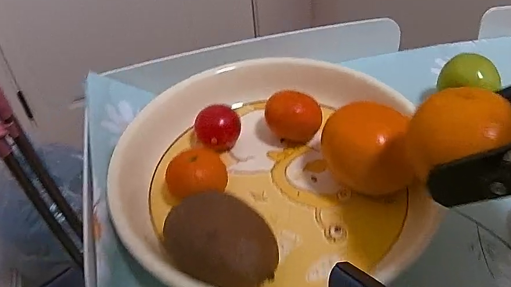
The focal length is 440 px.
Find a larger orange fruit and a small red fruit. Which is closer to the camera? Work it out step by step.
Larger orange fruit: pixel (365, 155), depth ≈ 22.0 cm
Small red fruit: pixel (216, 126), depth ≈ 28.1 cm
Depths: 22.0 < 28.1
Answer: larger orange fruit
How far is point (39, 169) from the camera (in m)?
0.509
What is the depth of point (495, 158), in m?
0.125
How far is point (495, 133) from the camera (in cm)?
14.4
